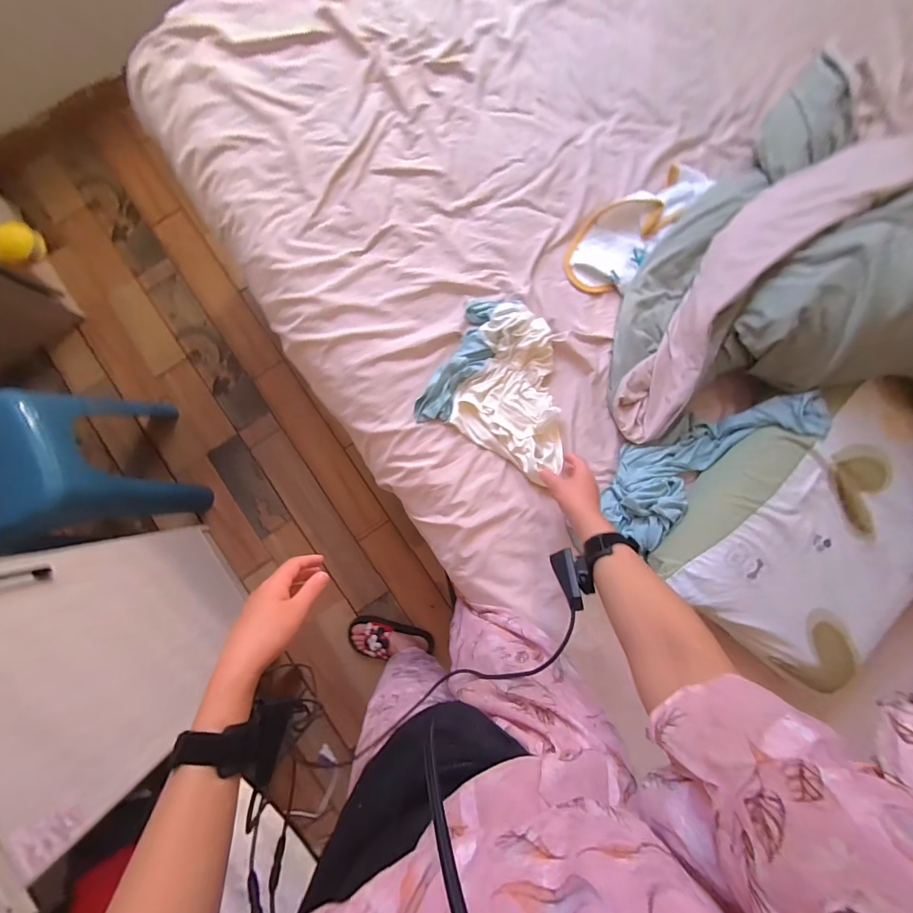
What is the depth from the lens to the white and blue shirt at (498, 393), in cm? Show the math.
Opposite edges: (421, 394), (562, 468)
Actual span across the line of sight ~ 27.2 cm
Span in pixels = sqrt((562 - 421)**2 + (468 - 394)**2) = 159 px
Focal length ~ 410 px
Distance from the camera = focal length * actual span / span in pixels = 410 * 27.2 / 159 = 70.1 cm
